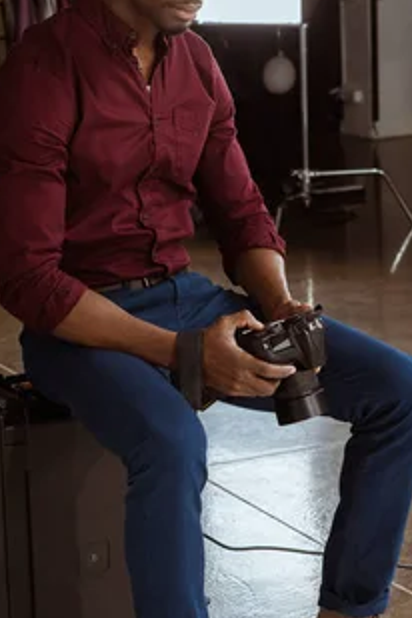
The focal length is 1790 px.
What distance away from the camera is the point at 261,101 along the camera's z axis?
10.5m

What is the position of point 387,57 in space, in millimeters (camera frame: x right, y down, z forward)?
(1088, -1515, 10718)

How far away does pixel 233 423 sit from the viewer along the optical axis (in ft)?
16.2

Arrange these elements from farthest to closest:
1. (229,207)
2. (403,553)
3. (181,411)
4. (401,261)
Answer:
(401,261) > (403,553) > (229,207) > (181,411)

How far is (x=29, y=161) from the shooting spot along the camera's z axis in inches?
109

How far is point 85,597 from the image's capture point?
9.79 ft

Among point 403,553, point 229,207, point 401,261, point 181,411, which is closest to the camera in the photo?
point 181,411

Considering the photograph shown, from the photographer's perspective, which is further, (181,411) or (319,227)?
(319,227)

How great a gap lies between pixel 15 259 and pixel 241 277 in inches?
20.7

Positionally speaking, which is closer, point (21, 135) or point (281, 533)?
point (21, 135)

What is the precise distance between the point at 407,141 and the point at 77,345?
8.04 m

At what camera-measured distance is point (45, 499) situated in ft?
9.63

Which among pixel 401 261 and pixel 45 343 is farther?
pixel 401 261

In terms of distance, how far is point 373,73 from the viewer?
10.7m

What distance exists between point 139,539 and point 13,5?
5.24m

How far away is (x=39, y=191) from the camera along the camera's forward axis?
2.77 meters

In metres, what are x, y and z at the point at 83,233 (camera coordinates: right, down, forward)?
(-0.20, -0.12, 2.89)

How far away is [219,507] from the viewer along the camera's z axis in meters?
4.18

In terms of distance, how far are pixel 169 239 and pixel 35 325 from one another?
1.04 feet

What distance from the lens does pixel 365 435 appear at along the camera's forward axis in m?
2.96

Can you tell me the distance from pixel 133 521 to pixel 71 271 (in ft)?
1.62

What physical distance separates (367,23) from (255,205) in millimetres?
7715

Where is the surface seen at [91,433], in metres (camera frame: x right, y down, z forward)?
(-0.18, 0.20, 2.85)
